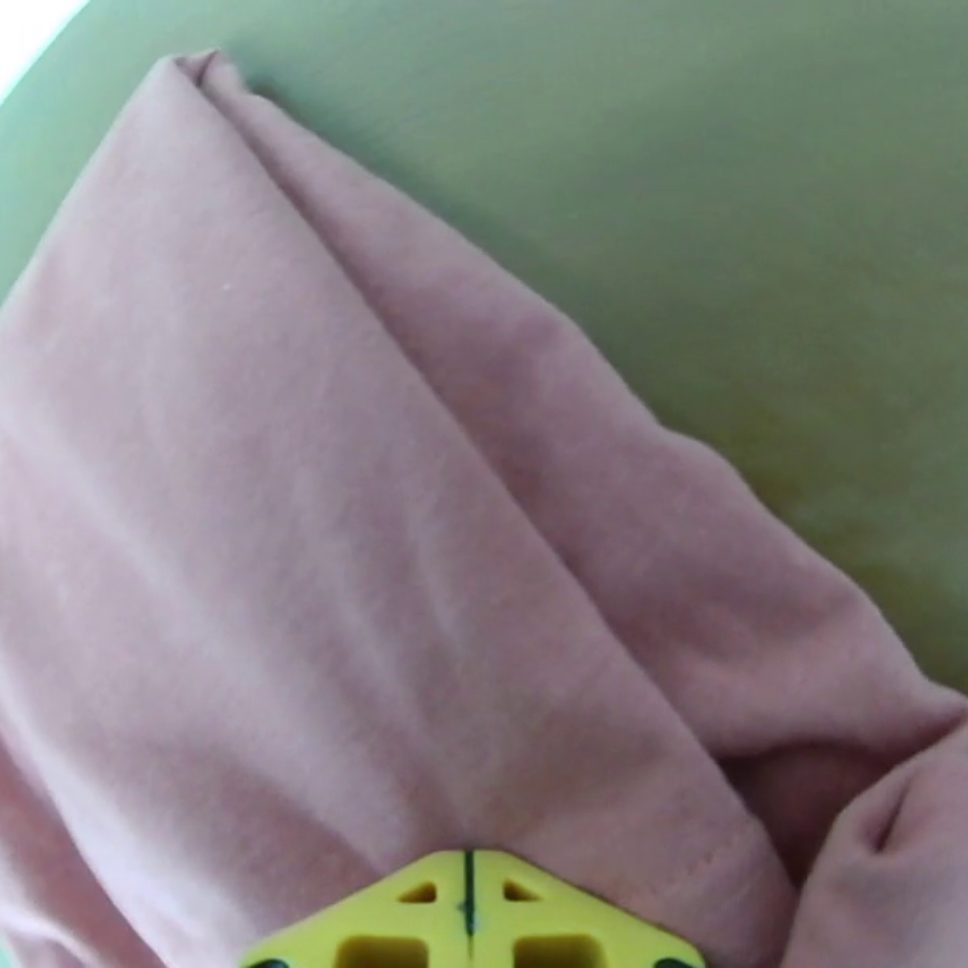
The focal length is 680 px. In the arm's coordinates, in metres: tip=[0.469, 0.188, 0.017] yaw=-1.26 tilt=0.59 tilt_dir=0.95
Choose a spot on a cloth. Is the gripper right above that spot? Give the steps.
Cloth: at (304, 572)
Going straight down, the gripper lands at: (513, 842)
Gap right in the picture ≈ -0.027 m
Gap up in the picture ≈ 0.042 m
Picture right, in the arm's axes = (cos(yaw), sin(yaw)) = (cos(-1.26), sin(-1.26)) = (0.306, -0.952)
Picture up, in the arm's axes = (-sin(yaw), cos(yaw)) = (0.952, 0.306)
Move = gap right × picture right + gap up × picture up = -0.027 × (0.306, -0.952) + 0.042 × (0.952, 0.306) = (0.032, 0.039) m
New position = tip + move = (0.469, 0.188) + (0.032, 0.039) = (0.501, 0.227) m
Length of the move = √(0.032² + 0.039²) = 0.050 m
Lined up (within 0.02 m)? 0.050 ≥ 0.02, so no
